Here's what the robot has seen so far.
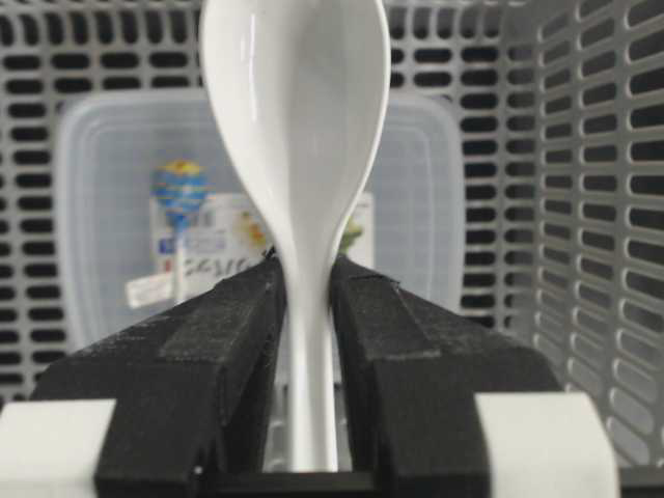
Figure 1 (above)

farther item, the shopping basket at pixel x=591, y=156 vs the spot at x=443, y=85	spot at x=443, y=85
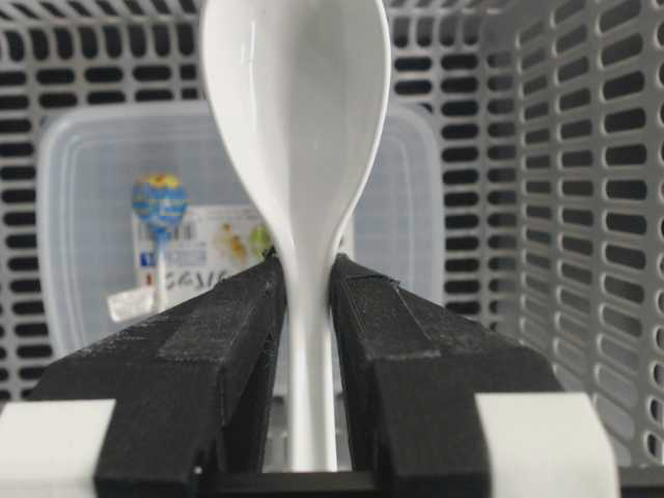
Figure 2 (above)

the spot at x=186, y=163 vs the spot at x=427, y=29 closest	spot at x=186, y=163
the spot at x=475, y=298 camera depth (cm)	45.0
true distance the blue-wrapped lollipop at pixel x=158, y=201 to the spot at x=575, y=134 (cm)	23.0
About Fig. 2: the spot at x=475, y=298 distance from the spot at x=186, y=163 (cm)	21.8
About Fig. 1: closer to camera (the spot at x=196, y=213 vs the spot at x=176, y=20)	spot at x=196, y=213
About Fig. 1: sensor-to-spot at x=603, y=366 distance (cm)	36.1
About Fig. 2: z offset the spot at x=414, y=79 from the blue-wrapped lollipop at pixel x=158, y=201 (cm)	10.5
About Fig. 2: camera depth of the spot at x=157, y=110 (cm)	34.7
